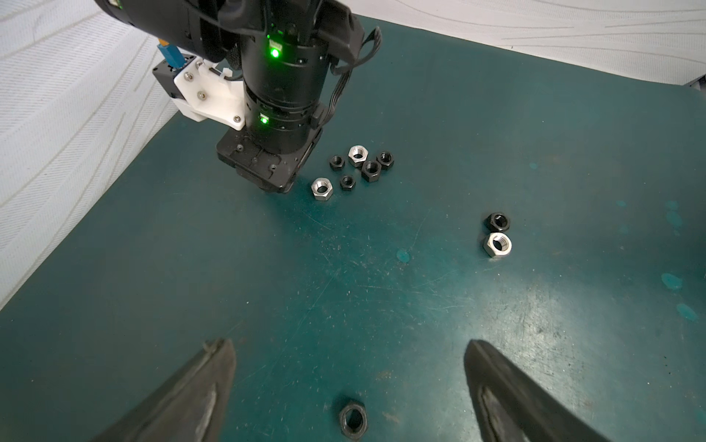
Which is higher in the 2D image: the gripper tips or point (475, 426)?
The gripper tips.
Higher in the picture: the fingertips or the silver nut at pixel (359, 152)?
The silver nut at pixel (359, 152).
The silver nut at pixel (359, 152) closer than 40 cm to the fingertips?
Yes.
